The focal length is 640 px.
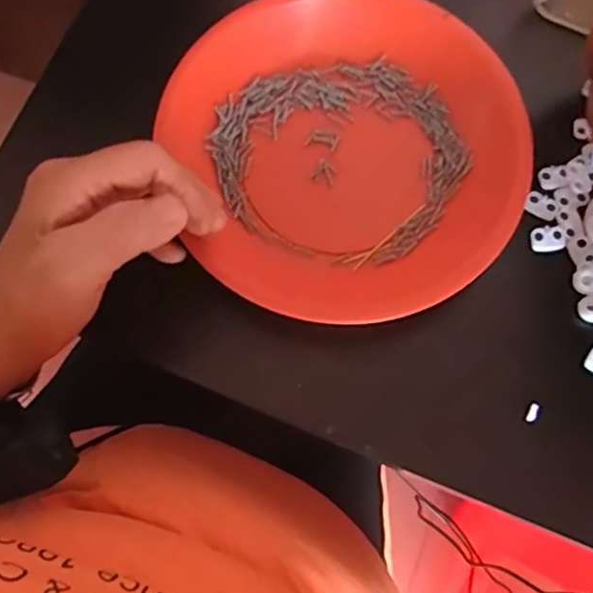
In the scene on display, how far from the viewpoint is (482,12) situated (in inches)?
19.79

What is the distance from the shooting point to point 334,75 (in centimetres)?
38.9

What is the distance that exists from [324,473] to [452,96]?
307 millimetres

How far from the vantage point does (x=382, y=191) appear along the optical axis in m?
0.368

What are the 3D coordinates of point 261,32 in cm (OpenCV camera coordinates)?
(-2.1, -15.1, 37.8)

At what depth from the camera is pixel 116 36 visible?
0.468 meters

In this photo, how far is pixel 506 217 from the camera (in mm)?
339

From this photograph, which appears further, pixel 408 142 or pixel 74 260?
pixel 408 142

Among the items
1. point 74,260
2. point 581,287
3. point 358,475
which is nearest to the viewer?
point 74,260

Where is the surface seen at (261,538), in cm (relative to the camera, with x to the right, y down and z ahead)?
(-1.9, 13.1, 34.0)

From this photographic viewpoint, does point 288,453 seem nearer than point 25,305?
No

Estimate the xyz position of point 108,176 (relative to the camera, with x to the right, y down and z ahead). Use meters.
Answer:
(-0.078, -0.050, 0.267)

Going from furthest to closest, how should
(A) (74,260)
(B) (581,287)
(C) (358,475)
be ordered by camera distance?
(C) (358,475)
(B) (581,287)
(A) (74,260)

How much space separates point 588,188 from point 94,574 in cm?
32.1

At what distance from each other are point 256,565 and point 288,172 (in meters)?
0.214

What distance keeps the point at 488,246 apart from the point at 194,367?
0.549 feet

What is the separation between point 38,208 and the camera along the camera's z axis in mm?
258

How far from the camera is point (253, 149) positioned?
14.74 inches

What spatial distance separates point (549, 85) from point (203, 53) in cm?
21.5

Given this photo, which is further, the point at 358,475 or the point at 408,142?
the point at 358,475

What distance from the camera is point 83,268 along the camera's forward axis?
0.801ft

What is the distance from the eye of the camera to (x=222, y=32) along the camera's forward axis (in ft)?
1.218

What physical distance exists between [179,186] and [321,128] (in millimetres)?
124
